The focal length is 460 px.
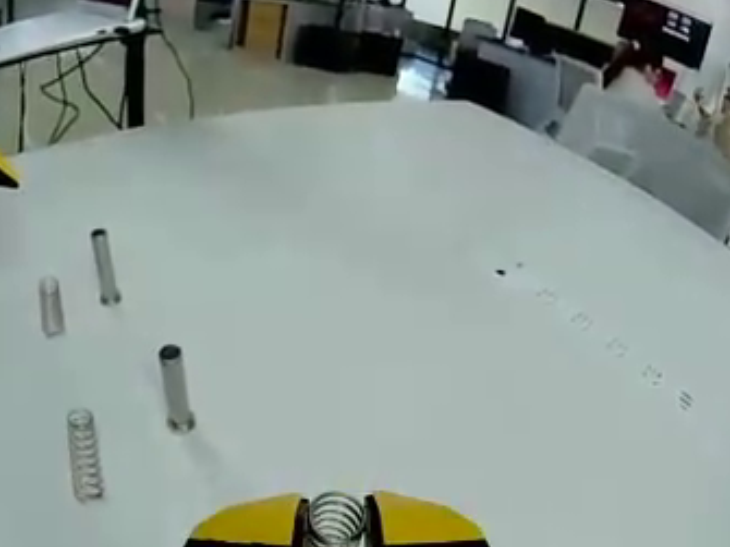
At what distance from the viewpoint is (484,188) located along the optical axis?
603 mm

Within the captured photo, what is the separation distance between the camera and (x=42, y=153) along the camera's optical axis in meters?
0.48

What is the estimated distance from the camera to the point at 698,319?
17.62 inches

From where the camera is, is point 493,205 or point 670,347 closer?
point 670,347

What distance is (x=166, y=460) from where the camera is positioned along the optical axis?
0.693 feet

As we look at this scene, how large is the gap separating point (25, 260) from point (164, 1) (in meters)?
5.80

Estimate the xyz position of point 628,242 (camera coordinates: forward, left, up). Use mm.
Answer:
(573, -370, 47)

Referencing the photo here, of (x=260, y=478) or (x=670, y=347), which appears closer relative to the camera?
(x=260, y=478)

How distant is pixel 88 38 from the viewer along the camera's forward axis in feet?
1.55

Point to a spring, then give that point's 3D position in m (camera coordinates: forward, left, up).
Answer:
(336,535), at (0.106, 0.006, -0.068)

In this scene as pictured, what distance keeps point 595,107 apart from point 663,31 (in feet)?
8.44

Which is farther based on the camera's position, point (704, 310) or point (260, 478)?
point (704, 310)

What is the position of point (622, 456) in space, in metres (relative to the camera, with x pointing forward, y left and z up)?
(0.268, -0.182, -0.123)

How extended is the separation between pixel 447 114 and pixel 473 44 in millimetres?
4463

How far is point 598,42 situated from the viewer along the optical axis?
428.5 cm

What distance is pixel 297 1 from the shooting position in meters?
4.45

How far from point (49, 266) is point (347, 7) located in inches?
208.61

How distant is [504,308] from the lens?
383 millimetres
